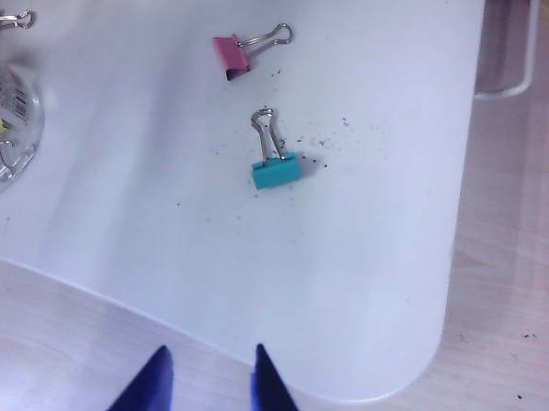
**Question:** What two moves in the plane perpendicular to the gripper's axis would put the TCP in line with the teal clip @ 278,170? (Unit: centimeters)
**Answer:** You'd move 1.8 centimeters right and 3.1 centimeters down.

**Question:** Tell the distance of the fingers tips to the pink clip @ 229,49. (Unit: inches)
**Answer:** About 8.1 inches.

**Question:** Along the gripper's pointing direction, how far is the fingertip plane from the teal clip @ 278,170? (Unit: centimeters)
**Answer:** 13.8 centimeters in the pointing direction.

